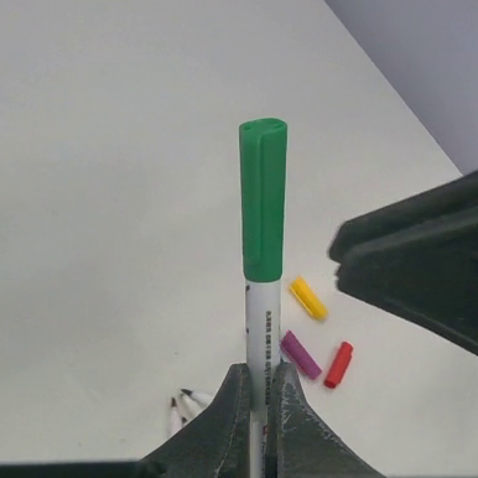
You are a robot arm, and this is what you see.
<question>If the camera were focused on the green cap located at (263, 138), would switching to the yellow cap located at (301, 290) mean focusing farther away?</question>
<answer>yes</answer>
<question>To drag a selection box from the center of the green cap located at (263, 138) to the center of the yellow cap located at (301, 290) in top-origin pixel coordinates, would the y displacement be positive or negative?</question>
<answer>positive</answer>
